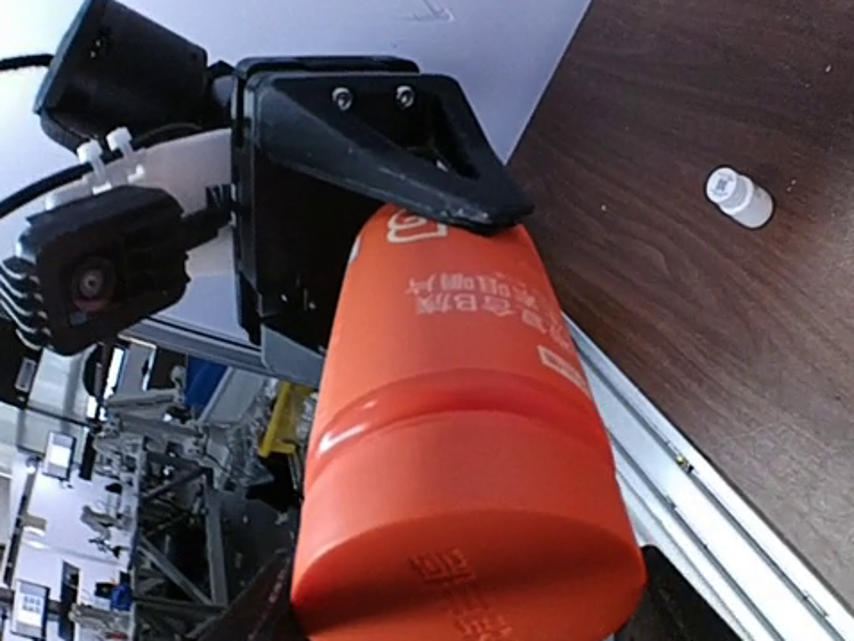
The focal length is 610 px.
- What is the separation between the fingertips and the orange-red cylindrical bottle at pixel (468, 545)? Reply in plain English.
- The gap between the jaw tips and the orange-red cylindrical bottle at pixel (468, 545) is about 0.034 meters.
